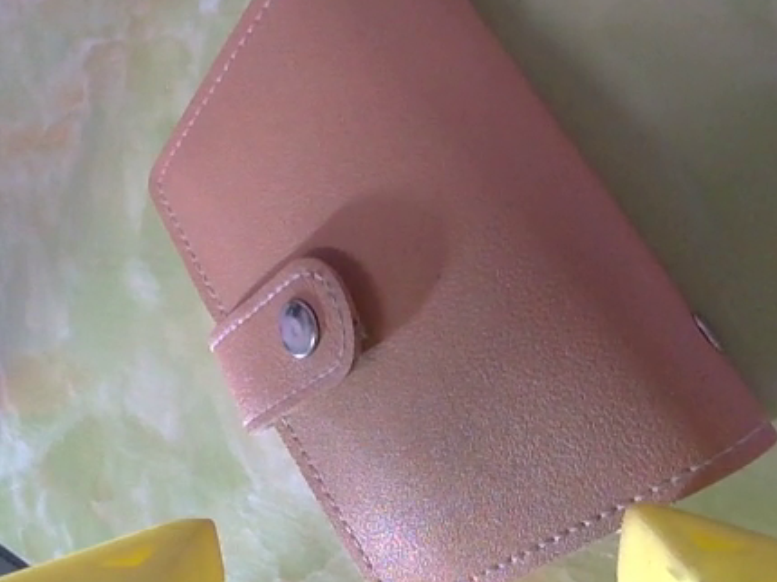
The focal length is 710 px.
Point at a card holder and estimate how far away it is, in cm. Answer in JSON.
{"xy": [492, 290], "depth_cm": 10.2}
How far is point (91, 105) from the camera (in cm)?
19.5
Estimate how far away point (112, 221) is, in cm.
19.4
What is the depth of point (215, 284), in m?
0.140
